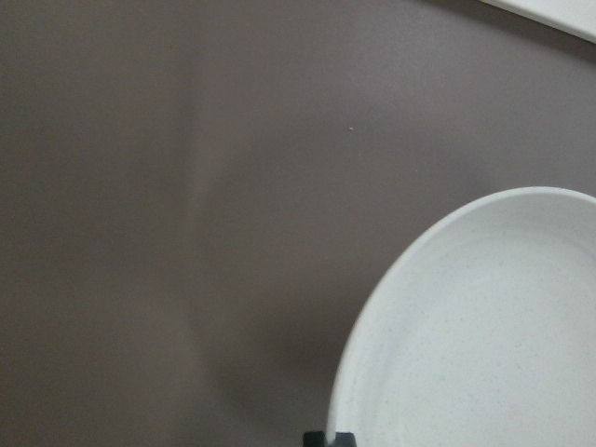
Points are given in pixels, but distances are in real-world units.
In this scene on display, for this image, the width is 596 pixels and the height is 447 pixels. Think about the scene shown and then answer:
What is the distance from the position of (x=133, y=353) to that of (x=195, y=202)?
0.084 meters

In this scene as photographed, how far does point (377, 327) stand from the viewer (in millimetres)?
167

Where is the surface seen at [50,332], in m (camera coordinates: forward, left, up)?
(0.213, 0.122, -0.053)

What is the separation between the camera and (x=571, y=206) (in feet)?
0.609

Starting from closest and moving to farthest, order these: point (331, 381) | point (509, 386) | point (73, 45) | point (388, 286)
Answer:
point (388, 286) < point (509, 386) < point (73, 45) < point (331, 381)

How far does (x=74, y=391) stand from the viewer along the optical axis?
0.707ft

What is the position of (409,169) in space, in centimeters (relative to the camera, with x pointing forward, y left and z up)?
(26.1, -6.7, 3.4)

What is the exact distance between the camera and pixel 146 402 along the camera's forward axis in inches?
8.81

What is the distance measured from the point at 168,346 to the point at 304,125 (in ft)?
0.462

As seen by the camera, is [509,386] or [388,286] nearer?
[388,286]

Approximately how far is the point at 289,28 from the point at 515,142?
0.160m

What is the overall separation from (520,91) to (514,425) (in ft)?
0.661

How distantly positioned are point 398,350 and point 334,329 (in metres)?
0.075

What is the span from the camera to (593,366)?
20.8 cm

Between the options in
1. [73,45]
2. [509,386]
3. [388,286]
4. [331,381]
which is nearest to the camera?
[388,286]

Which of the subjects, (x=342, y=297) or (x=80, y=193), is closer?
(x=80, y=193)

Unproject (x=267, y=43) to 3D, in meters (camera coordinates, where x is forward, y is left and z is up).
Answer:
(0.239, 0.017, 0.101)

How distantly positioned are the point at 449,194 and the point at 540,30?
12.8cm

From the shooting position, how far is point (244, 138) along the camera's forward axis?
23.6 cm

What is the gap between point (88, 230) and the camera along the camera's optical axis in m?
0.217

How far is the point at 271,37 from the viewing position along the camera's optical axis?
240mm

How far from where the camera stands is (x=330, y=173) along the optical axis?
248 millimetres
